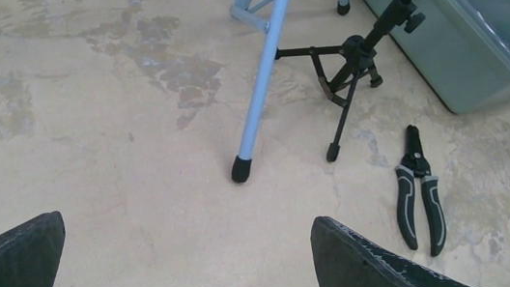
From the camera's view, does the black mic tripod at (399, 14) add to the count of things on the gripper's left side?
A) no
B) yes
A)

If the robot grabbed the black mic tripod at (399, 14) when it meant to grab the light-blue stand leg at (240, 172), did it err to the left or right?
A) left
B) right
B)

